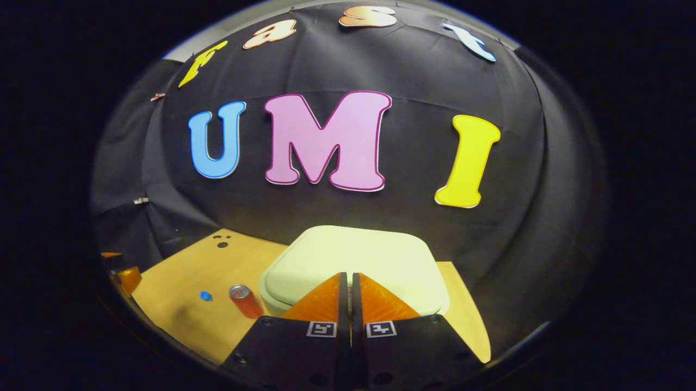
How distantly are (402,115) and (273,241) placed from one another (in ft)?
2.343

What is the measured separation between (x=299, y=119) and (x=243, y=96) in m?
0.241

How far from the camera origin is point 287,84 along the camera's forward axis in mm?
362

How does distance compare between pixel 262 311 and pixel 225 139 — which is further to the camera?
pixel 225 139

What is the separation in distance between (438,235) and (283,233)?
559 mm

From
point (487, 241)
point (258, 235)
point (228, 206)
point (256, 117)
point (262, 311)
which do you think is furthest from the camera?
point (258, 235)

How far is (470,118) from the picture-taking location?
1.058ft

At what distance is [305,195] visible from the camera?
0.508m

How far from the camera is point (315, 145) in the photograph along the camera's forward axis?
431 millimetres

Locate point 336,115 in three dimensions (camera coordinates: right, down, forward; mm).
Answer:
(-29, -244, 387)

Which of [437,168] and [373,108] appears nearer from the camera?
[373,108]

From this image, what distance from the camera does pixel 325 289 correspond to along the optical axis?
11.6cm

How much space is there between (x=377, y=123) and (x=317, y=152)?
0.175 meters

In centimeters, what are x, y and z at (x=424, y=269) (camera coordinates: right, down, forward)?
(10.1, 10.1, 19.9)

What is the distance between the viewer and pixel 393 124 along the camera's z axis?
1.246ft

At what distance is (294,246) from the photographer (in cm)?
23.8

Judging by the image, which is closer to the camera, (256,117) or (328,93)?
(328,93)

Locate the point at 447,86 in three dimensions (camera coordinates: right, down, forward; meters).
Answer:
(0.260, -0.343, 0.300)

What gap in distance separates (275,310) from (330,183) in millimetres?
392

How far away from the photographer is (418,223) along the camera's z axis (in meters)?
0.493

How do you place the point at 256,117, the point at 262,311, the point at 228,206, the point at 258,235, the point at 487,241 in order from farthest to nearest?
the point at 258,235, the point at 228,206, the point at 487,241, the point at 256,117, the point at 262,311

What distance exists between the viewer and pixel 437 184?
1.406ft

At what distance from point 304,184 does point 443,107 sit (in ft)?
1.495
